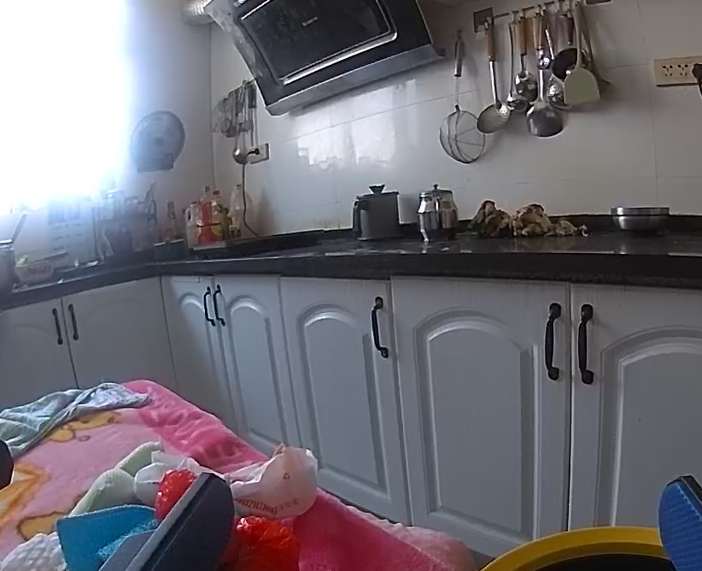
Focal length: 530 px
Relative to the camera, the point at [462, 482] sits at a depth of 100.5 cm.
